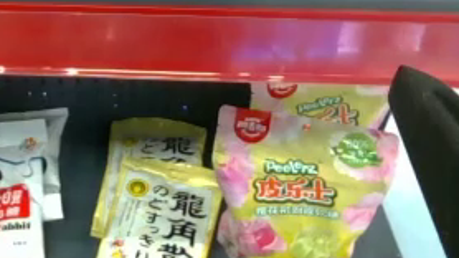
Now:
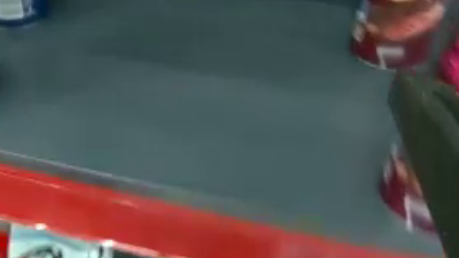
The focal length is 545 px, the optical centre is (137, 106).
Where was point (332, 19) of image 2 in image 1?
out of view
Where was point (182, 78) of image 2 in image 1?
out of view
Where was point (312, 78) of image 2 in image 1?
out of view
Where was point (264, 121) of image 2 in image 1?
out of view
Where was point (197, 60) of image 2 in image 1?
out of view
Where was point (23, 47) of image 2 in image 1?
out of view
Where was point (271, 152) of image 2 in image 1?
out of view
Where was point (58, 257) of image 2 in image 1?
out of view
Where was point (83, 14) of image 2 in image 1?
out of view
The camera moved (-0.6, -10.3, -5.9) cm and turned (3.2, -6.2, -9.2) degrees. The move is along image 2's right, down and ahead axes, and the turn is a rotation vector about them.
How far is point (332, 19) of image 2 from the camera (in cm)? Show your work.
Same point in image 1: out of view, so can't triangulate
Depth ≈ 51.9 cm
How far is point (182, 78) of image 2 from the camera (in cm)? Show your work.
Same point in image 1: out of view, so can't triangulate
Depth ≈ 44.4 cm
